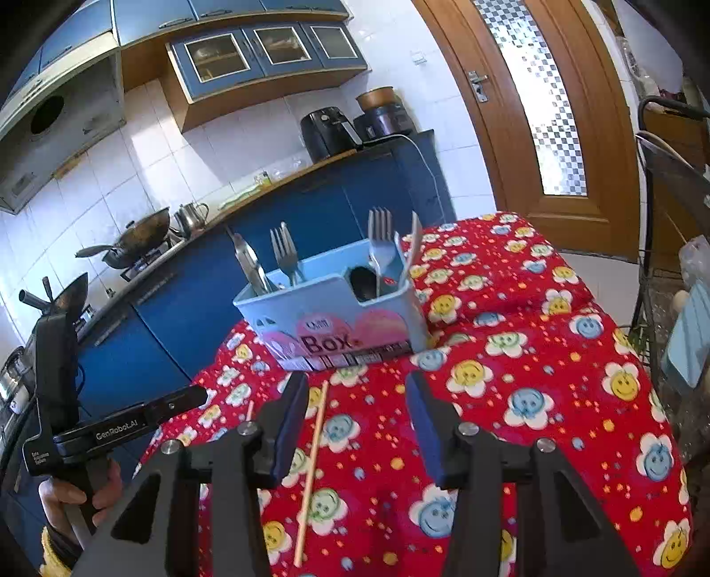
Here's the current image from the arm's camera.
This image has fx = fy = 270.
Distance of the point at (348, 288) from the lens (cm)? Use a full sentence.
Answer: The z-distance from the camera to the point at (348, 288) is 23.7 centimeters.
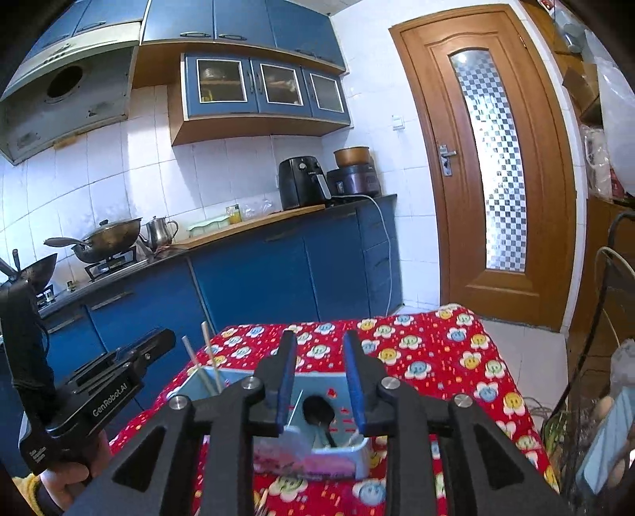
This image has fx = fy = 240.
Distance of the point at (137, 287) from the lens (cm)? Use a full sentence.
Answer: The z-distance from the camera to the point at (137, 287) is 57.2 centimeters.
